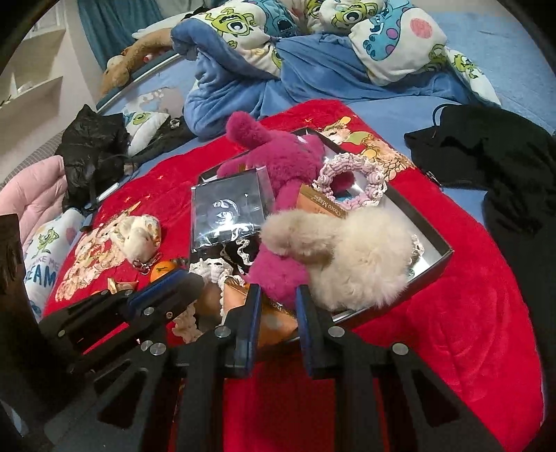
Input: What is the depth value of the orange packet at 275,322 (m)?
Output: 0.121 m.
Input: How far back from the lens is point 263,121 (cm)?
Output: 57.0 cm.
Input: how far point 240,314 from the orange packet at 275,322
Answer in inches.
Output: 1.4 in.
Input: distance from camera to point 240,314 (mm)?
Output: 93 mm.
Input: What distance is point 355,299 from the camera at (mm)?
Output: 117 mm.
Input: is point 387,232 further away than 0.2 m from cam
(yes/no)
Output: No.
